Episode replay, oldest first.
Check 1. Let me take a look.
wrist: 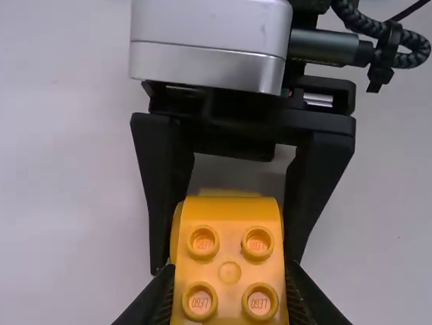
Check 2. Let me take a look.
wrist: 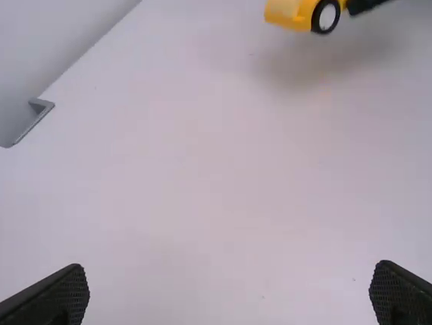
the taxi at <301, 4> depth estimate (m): 0.218
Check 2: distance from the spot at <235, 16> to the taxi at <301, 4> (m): 0.187
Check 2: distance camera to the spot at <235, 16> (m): 0.386
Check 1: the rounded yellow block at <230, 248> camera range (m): 0.091
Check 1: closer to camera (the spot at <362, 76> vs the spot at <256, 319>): spot at <256, 319>
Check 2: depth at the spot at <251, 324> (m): 0.171
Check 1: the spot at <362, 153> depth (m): 0.212
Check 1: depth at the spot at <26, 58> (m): 0.291
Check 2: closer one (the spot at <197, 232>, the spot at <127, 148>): spot at <197, 232>
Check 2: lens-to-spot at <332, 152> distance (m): 0.237
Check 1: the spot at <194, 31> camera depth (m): 0.078
